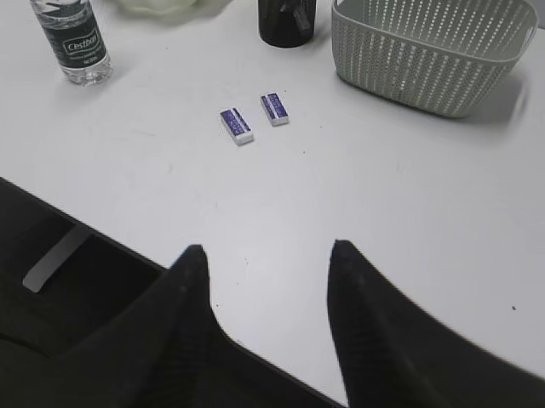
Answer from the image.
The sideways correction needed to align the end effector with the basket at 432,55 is 16.8 centimeters right.
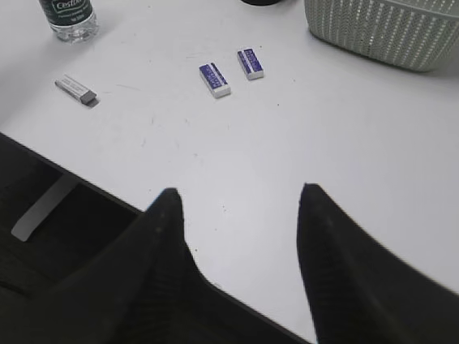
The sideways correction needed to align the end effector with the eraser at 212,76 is 2.7 centimeters left.
